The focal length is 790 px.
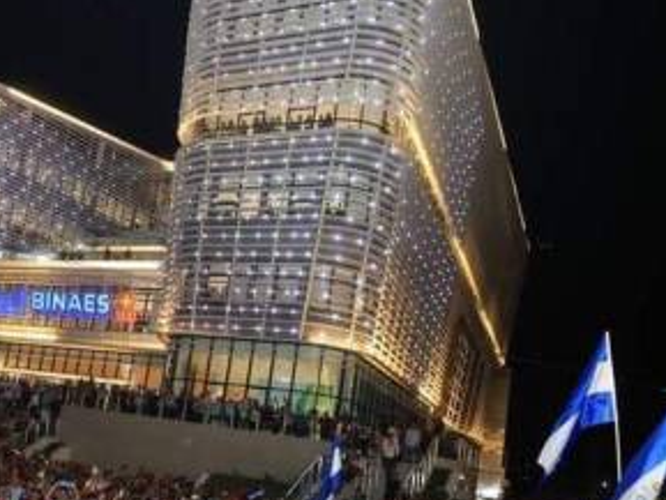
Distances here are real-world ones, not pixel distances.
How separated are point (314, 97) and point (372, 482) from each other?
25402mm

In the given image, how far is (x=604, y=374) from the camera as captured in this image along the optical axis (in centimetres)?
1256

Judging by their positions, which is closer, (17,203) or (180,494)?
(180,494)

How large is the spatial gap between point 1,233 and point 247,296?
43057 millimetres

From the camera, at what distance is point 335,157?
142 feet

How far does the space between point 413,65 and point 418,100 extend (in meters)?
2.15

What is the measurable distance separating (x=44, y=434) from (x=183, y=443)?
19.1 feet

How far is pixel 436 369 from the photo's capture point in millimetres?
62199

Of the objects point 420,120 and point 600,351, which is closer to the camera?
point 600,351

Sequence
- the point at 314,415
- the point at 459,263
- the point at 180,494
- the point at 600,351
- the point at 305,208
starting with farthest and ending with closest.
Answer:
the point at 459,263 > the point at 305,208 > the point at 314,415 > the point at 180,494 > the point at 600,351

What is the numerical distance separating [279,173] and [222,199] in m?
3.78

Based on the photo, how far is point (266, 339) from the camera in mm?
42105

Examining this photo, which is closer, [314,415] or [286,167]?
[314,415]

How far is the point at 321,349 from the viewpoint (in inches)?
1640

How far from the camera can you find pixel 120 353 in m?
52.9

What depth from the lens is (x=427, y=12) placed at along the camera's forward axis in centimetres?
4688

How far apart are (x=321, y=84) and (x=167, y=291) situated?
572 inches

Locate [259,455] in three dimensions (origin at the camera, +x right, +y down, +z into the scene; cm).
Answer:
(-261, 726, 2740)

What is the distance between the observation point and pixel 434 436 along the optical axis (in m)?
34.6

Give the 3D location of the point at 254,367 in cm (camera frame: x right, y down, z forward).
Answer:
(-425, 633, 4218)

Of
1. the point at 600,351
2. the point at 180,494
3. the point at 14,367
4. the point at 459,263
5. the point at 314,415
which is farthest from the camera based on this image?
the point at 459,263

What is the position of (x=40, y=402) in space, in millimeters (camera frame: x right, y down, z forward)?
(-11868, 6103, 30571)

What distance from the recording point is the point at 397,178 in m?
43.8
